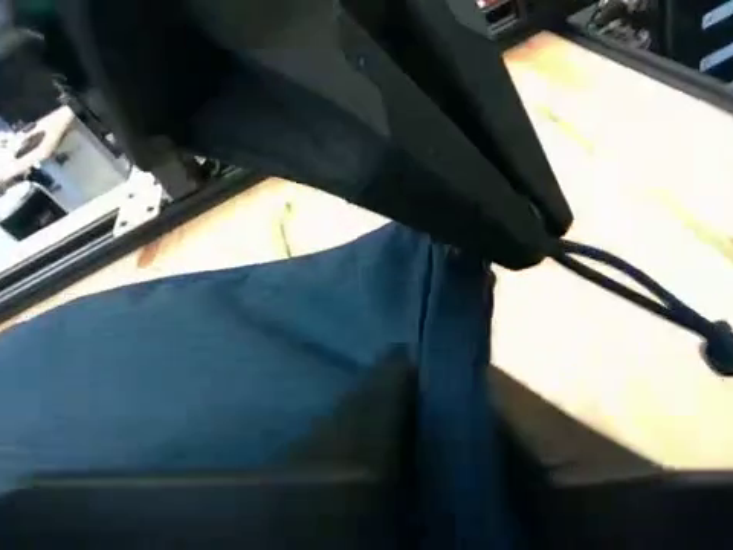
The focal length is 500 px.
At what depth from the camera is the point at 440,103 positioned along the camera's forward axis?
0.286ft

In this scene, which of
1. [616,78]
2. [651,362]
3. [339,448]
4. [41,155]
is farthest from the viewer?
[41,155]

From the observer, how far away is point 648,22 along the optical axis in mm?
473

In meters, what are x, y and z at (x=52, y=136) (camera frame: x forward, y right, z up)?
(2.238, -1.392, 0.614)

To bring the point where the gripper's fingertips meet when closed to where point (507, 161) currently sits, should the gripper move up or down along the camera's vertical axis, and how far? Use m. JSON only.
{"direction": "up", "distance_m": 0.040}

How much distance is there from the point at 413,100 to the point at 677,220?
0.231 m

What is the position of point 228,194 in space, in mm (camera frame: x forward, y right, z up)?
(484, -133, 77)

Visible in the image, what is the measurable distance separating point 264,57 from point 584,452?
0.068 m

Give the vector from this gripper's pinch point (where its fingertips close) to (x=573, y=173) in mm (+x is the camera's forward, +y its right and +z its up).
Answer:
(201, 117, 85)

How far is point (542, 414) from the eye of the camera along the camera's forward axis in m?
0.071

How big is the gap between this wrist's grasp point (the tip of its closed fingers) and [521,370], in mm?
138

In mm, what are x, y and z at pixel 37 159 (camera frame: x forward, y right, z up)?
(2067, -1348, 472)

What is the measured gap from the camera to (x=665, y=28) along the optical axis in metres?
0.470

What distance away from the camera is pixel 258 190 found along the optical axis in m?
0.473

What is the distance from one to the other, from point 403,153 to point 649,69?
1.181ft

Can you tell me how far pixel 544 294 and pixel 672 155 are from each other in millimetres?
123

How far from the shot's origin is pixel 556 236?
9.1 centimetres

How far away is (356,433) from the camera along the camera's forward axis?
65 millimetres

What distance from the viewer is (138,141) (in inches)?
3.59

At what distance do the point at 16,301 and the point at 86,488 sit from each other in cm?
58.1

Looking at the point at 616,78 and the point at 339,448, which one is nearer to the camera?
the point at 339,448

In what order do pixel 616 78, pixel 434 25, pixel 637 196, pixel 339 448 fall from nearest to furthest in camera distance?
pixel 339 448 < pixel 434 25 < pixel 637 196 < pixel 616 78

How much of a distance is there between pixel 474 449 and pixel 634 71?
0.377m

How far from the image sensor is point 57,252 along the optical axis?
544 mm

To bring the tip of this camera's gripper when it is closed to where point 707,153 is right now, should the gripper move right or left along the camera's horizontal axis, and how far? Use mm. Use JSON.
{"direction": "right", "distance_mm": 180}

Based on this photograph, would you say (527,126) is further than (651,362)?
No

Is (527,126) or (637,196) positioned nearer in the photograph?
(527,126)
